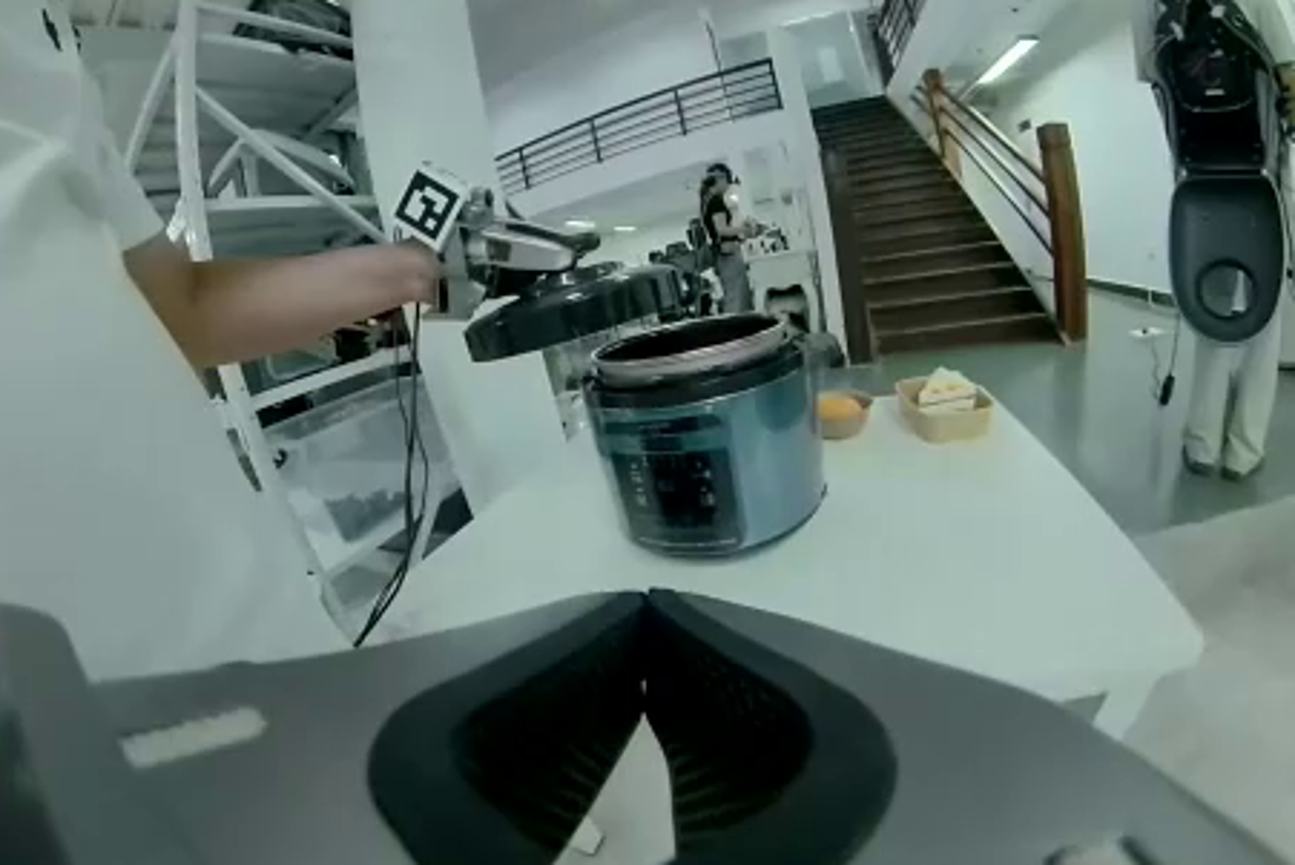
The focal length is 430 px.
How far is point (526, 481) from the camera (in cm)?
74.7
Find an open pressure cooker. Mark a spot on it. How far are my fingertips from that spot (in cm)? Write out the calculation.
Where the fingertips would meet: at (628, 586), depth ≈ 10.7 cm
Open pressure cooker: at (710, 432), depth ≈ 36.1 cm
Forward = object depth − fingertip depth = 36.1 − 10.7 = 25.4 cm
Right of the fingertips ≈ 5.4 cm
Down from the fingertips ≈ -1.1 cm
Total distance = √(forward² + right² + down²) = √(25.4² + 5.4² + (-1.1)²) = 26.0 cm
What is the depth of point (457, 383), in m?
1.035
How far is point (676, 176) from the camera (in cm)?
646.3
